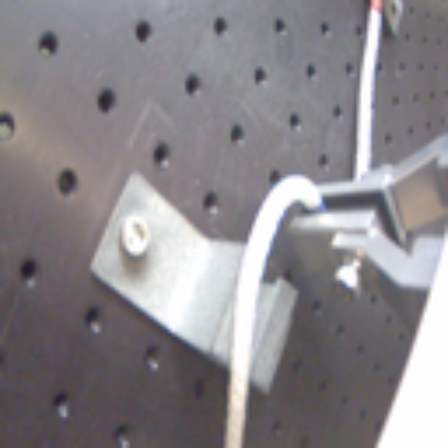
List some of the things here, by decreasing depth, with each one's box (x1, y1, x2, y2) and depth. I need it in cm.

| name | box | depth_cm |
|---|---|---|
| white cable | [354, 0, 382, 178] | 19.3 |
| silver metal bracket | [91, 175, 298, 392] | 12.9 |
| silver screw | [122, 214, 150, 259] | 11.6 |

